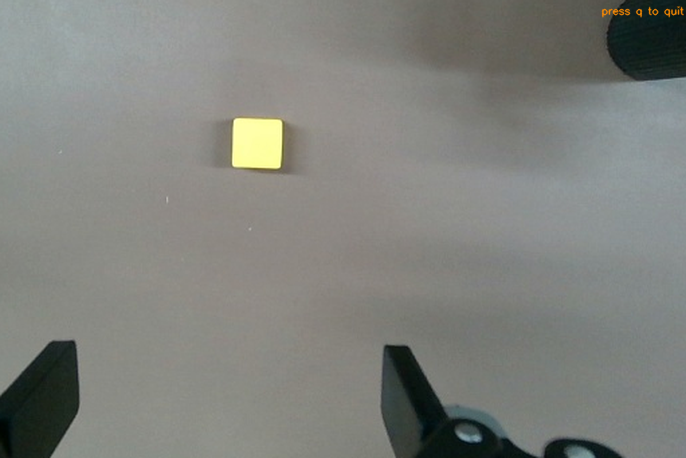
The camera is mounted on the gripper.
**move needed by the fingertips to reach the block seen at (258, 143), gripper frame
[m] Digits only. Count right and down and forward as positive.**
[0.003, -0.043, 0.366]

